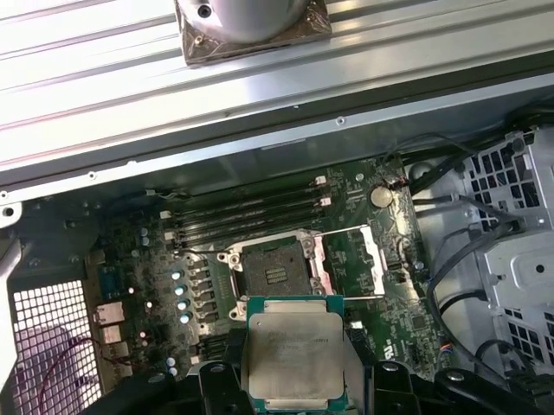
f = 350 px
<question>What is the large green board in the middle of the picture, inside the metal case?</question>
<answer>A computer motherboard.</answer>
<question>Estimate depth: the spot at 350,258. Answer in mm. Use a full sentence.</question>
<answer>The distance between the camera and the spot at 350,258 comes out to 326 mm.</answer>
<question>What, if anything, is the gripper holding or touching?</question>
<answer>The gripper is holding a computer processor with a silver metal top.</answer>
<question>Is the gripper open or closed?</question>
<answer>The gripper is closed on an object, which keeps its fingers apart.</answer>
